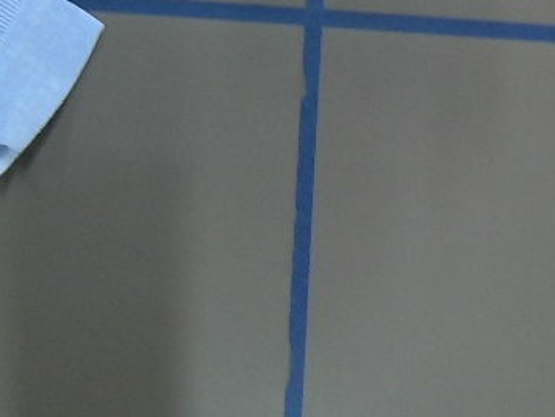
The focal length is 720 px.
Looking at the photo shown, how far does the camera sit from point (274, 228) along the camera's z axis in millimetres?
401

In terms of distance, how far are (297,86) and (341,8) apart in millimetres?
50

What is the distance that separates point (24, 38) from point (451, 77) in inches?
9.27

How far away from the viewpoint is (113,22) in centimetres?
40.8

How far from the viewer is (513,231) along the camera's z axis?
39.9 cm

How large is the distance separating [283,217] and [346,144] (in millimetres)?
54

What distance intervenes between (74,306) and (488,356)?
230 millimetres

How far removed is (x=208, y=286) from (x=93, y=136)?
0.340 ft

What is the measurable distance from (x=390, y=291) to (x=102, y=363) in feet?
0.532

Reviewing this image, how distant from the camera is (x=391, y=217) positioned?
1.314 ft

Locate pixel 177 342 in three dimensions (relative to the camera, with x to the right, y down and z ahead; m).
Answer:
(-0.054, 0.074, 0.400)

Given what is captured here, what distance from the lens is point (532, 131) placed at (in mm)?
401

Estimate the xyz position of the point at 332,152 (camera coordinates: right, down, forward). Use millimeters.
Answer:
(31, -31, 402)

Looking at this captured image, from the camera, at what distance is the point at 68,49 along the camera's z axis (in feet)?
1.333

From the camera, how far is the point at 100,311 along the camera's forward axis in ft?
1.317

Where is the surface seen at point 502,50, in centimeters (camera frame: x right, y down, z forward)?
(12.7, -9.0, 40.3)

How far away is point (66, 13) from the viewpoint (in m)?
0.407

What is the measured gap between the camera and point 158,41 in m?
0.407
